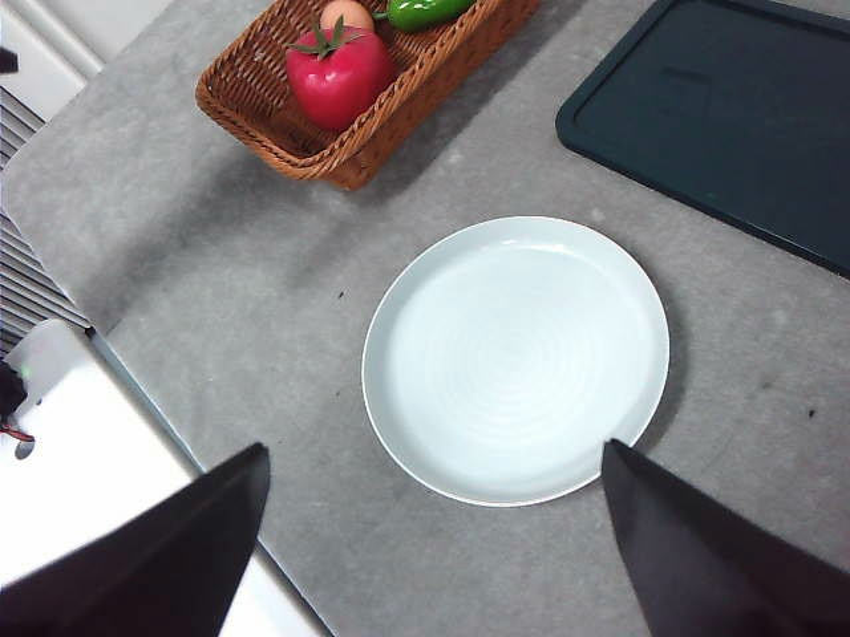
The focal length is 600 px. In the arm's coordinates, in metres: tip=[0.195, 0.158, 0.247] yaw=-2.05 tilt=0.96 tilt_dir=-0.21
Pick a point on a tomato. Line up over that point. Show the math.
Tomato: at (340, 67)
Spot straight below the gripper: (593, 591)
Error right in the picture ~ -0.123 m
Error up in the picture ~ 0.342 m
Picture right, in the arm's axes = (cos(yaw), sin(yaw)) = (cos(-2.05), sin(-2.05)) = (-0.461, -0.887)
Picture up, in the arm's axes = (-sin(yaw), cos(yaw)) = (0.887, -0.461)
Move = error right * picture right + error up * picture up = -0.123 * (-0.461, -0.887) + 0.342 * (0.887, -0.461) = (0.360, -0.049) m
New position = tip + move = (0.195, 0.158) + (0.360, -0.049) = (0.555, 0.109) m
Distance to move = sqrt(0.360**2 + (-0.049)**2) = 0.363 m
Lined up to begin with (within 0.02 m)? 0.363 >= 0.02, so no
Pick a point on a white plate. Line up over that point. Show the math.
White plate: at (518, 348)
Spot straight below the gripper: (593, 591)
Error right in the picture ~ -0.027 m
Error up in the picture ~ 0.136 m
Picture right, in the arm's axes = (cos(yaw), sin(yaw)) = (cos(-2.05), sin(-2.05)) = (-0.461, -0.887)
Picture up, in the arm's axes = (-sin(yaw), cos(yaw)) = (0.887, -0.461)
Move = error right * picture right + error up * picture up = -0.027 * (-0.461, -0.887) + 0.136 * (0.887, -0.461) = (0.133, -0.039) m
New position = tip + move = (0.195, 0.158) + (0.133, -0.039) = (0.328, 0.119) m
Distance to move = sqrt(0.133**2 + (-0.039)**2) = 0.139 m
Lined up to begin with (within 0.02 m)? 0.139 >= 0.02, so no
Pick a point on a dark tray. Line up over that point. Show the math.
Dark tray: at (719, 102)
Spot straight below the gripper: (593, 591)
Error right in the picture ~ 0.121 m
Error up in the picture ~ 0.289 m
Picture right, in the arm's axes = (cos(yaw), sin(yaw)) = (cos(-2.05), sin(-2.05)) = (-0.461, -0.887)
Picture up, in the arm's axes = (-sin(yaw), cos(yaw)) = (0.887, -0.461)
Move = error right * picture right + error up * picture up = 0.121 * (-0.461, -0.887) + 0.289 * (0.887, -0.461) = (0.201, -0.241) m
New position = tip + move = (0.195, 0.158) + (0.201, -0.241) = (0.396, -0.083) m
Distance to move = sqrt(0.201**2 + (-0.241)**2) = 0.314 m
Lined up to begin with (within 0.02 m)? 0.314 >= 0.02, so no
